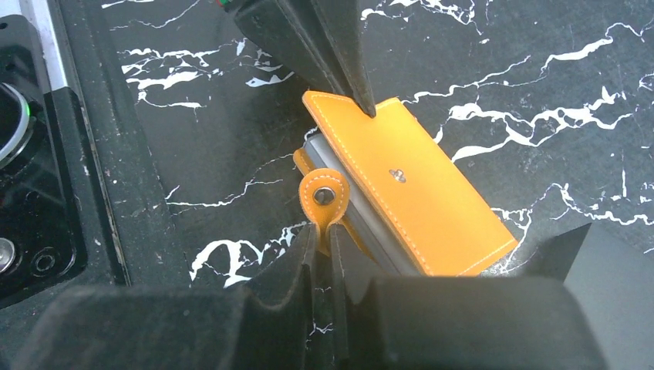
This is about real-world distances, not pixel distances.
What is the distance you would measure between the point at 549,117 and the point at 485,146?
4.9cm

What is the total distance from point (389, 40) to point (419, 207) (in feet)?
0.485

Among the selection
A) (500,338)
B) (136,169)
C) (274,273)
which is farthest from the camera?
(136,169)

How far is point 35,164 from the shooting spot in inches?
7.40

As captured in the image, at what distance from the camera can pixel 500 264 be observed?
172 millimetres

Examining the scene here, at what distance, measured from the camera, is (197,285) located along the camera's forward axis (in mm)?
167

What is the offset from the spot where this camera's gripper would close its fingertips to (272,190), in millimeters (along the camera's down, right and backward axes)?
(-18, -29, -38)

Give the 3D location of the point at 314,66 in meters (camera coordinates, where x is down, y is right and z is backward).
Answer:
(-0.059, -0.006, -0.162)

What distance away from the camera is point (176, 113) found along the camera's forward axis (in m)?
0.207

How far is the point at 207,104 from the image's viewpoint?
0.210 m

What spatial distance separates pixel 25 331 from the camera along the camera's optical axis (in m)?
0.159

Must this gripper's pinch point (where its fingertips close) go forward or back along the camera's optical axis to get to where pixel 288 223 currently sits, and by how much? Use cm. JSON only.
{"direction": "forward", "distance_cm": 3.1}

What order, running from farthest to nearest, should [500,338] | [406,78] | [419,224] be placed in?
[406,78] > [419,224] > [500,338]

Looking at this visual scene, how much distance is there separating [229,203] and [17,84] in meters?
0.165

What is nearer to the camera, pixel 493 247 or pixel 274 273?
pixel 274 273

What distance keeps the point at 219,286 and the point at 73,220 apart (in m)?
0.090

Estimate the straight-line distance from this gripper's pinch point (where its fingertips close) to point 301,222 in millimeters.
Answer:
33

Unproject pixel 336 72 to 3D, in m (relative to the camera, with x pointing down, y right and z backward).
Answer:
(-0.058, 0.005, -0.167)

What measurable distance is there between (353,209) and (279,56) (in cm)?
8.2

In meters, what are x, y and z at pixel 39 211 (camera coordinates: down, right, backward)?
(0.012, -0.155, -0.178)

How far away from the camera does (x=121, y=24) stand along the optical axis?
23.7cm

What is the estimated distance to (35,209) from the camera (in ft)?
0.585

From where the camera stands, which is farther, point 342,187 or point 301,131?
point 301,131

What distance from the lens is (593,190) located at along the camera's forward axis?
188 mm

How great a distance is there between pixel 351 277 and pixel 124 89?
213mm

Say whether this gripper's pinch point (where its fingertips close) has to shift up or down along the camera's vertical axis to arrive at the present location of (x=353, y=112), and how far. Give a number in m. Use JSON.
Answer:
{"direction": "up", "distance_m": 0.057}
